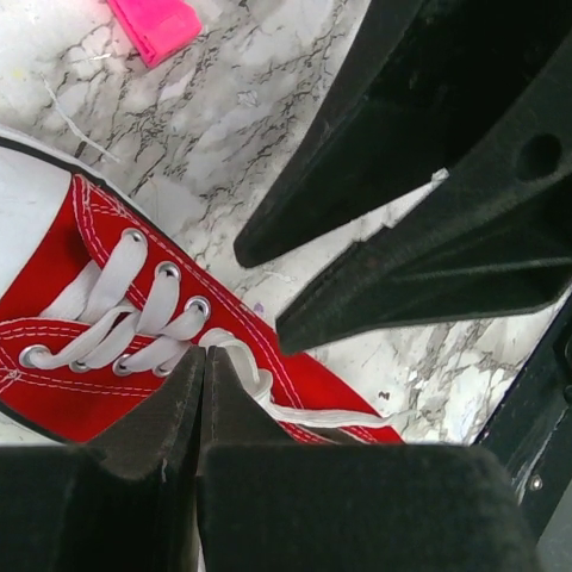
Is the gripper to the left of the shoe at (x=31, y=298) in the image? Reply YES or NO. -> NO
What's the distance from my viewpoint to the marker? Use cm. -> 20.2
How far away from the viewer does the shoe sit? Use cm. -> 16.0
